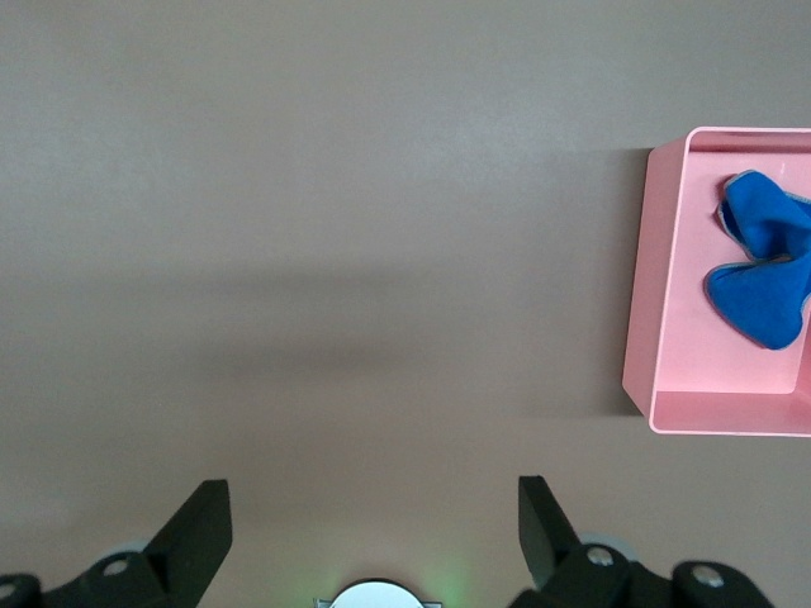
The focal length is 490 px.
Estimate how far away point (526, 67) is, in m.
0.554
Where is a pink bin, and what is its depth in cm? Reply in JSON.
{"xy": [700, 380], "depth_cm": 62.7}
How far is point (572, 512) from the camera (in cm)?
67.4
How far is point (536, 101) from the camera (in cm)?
56.1
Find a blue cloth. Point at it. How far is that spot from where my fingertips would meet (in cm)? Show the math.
Where the fingertips would meet: pixel (376, 484), depth ≈ 16.4 cm
Blue cloth: pixel (758, 294), depth ≈ 54.6 cm
Ahead = object depth − fingertip depth = 54.6 − 16.4 = 38.2 cm
Right of the fingertips ≈ 40.4 cm
Down from the fingertips ≈ -7.3 cm
Total distance = √(ahead² + right² + down²) = √(38.2² + 40.4² + (-7.3)²) = 56.1 cm
